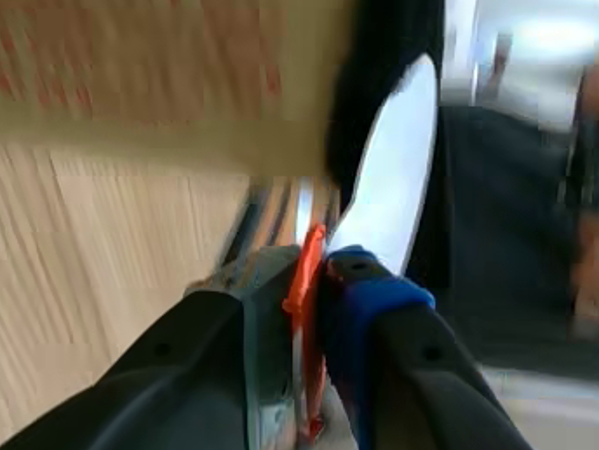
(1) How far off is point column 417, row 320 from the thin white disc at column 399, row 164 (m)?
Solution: About 0.071 metres apart.
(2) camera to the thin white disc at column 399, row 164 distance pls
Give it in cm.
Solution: It's 15.9 centimetres away.
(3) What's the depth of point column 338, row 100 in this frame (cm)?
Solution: 14.2 centimetres, roughly.
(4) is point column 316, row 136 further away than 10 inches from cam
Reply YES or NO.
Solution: NO
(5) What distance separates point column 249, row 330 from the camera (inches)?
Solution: Roughly 4.0 inches from the viewpoint.
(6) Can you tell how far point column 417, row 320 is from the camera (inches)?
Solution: Approximately 3.7 inches.
